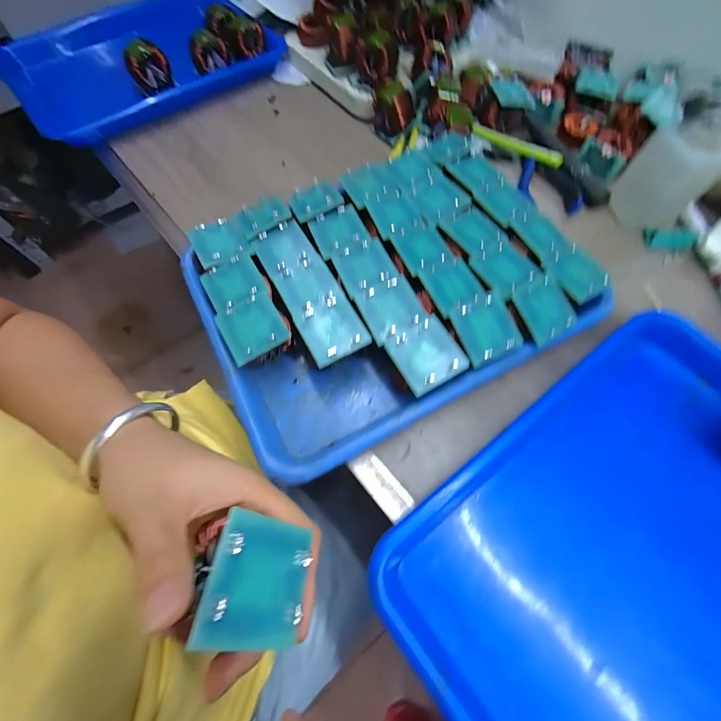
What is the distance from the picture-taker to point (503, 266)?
0.29m

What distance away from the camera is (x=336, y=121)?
46.1cm

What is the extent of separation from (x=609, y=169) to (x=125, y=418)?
529 mm

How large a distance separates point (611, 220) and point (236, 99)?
0.50m

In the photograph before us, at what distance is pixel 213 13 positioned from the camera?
0.45 m

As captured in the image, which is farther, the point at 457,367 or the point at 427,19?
the point at 427,19

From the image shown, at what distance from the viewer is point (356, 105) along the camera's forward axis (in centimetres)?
44.0

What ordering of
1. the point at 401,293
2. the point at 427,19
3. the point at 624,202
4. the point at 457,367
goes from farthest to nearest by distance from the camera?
the point at 427,19
the point at 624,202
the point at 401,293
the point at 457,367

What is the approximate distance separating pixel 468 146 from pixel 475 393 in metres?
0.25

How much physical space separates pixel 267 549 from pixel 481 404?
20.8 cm

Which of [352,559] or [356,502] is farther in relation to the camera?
[356,502]

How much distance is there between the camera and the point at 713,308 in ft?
1.10

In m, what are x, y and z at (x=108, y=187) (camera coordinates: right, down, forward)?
(-0.895, -0.613, 1.207)

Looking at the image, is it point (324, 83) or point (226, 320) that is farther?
point (324, 83)

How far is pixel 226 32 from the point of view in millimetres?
451

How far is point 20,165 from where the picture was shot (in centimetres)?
112.4

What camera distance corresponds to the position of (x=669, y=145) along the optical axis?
0.32 meters

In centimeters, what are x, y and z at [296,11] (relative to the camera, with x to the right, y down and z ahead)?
(-9.3, -50.2, 48.9)

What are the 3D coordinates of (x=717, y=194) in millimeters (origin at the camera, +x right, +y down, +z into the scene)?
(391, -182, 373)

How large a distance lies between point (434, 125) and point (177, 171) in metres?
0.32

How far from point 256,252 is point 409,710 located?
1015 mm

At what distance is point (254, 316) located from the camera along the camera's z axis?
0.869ft

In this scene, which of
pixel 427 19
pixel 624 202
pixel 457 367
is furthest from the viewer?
pixel 427 19
